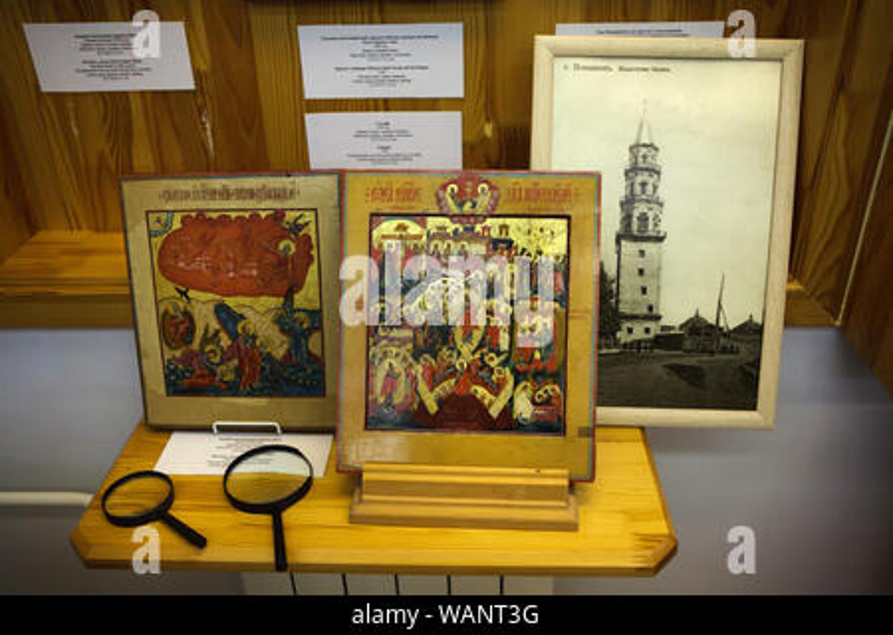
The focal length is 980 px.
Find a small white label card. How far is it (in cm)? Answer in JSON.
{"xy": [231, 449], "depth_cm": 108.8}
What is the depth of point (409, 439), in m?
0.994
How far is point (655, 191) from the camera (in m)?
1.053
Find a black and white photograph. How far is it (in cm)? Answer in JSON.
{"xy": [675, 219], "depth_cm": 105.6}
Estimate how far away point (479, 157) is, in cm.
114.7
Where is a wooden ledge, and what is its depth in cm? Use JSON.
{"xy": [399, 550], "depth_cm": 97.4}
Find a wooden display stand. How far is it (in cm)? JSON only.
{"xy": [465, 497], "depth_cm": 99.0}
